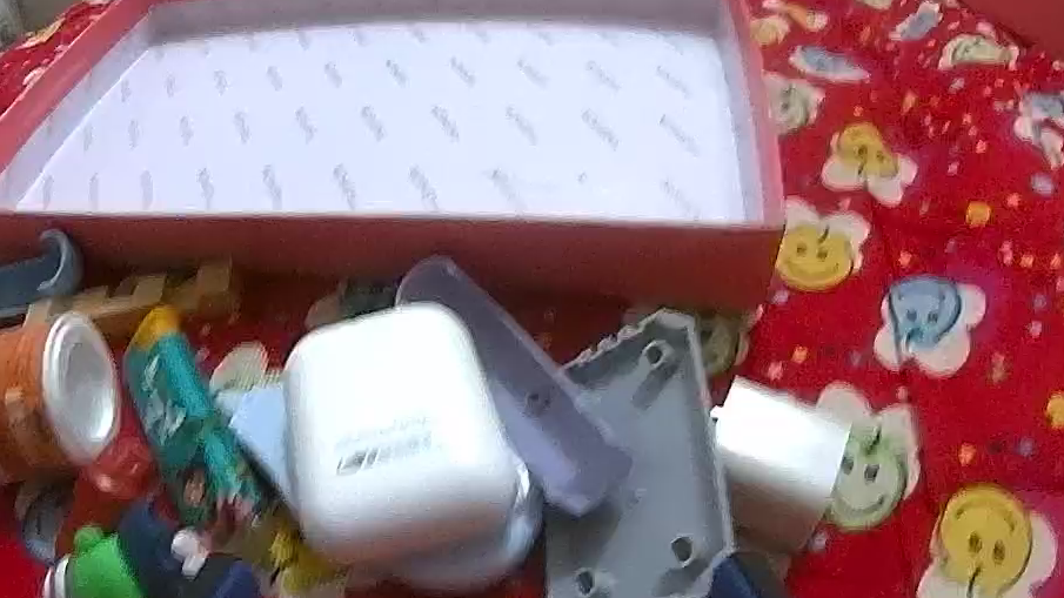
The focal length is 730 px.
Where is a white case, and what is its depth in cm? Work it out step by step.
Pixel: (394, 437)
Opposite edges: (291, 463), (493, 408)
Span in the image = √((493 - 291)² + (463 - 408)²) = 209 px
True span ≈ 4.1 cm
Depth = focal length × true span / span in the image = 730 × 4.1 / 209 = 14.3 cm
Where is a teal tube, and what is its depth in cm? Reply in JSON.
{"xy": [187, 416], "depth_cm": 16.4}
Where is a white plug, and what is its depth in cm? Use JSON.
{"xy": [780, 449], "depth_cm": 13.9}
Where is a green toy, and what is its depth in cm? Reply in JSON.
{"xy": [109, 580], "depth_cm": 13.9}
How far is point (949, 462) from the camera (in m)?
0.148
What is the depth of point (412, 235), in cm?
17.8
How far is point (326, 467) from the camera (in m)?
0.135
